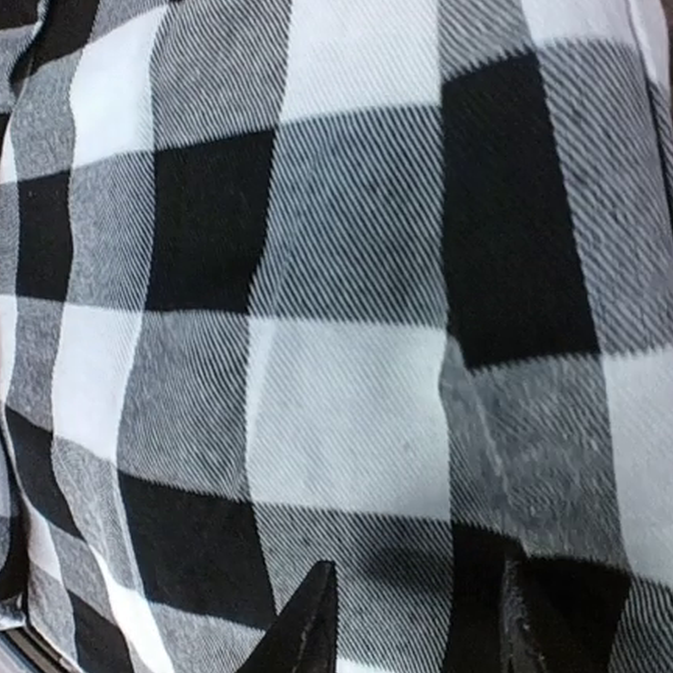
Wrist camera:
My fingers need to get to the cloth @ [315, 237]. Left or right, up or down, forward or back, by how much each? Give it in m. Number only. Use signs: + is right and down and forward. -0.020, -0.058, 0.032
